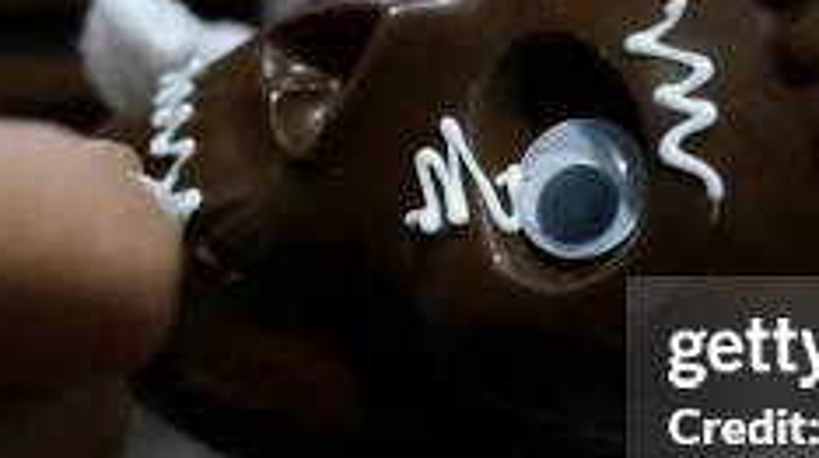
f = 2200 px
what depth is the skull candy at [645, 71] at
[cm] 25.9 cm
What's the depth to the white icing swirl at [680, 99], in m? 0.257 m
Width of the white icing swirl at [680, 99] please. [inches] 0.3 in
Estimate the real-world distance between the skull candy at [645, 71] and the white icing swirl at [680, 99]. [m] 0.006 m
